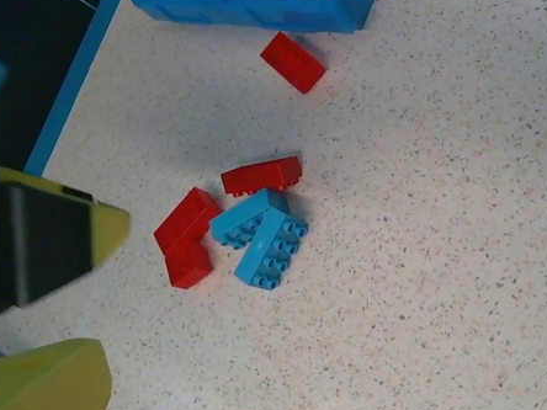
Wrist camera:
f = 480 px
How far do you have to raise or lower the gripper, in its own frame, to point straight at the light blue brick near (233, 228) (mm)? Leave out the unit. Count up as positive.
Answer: -140
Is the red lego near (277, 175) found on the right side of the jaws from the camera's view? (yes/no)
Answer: No
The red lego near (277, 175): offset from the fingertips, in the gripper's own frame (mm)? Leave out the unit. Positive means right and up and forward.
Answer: [-53, -99, 293]
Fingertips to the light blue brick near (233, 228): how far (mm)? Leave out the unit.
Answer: 324
